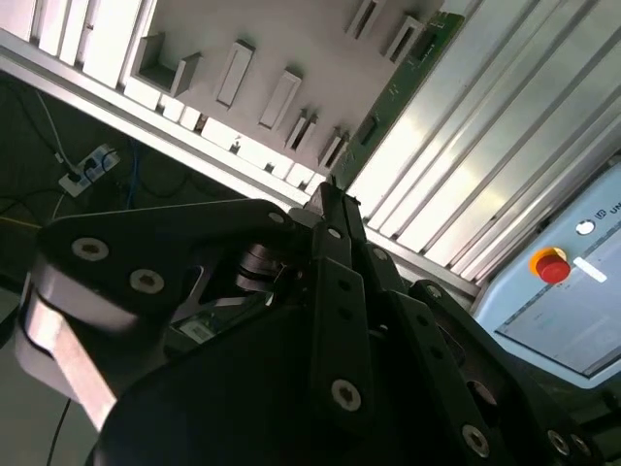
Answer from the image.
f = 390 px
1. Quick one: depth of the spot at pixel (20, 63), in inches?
14.0in.
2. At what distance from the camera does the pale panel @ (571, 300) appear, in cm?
43.4cm.
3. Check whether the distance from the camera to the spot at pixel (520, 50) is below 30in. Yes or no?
Yes.
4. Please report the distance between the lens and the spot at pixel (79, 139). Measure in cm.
123.8cm.
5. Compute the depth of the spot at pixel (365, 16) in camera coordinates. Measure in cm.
30.6cm.
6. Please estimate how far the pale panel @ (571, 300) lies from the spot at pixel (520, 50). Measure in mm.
282mm.
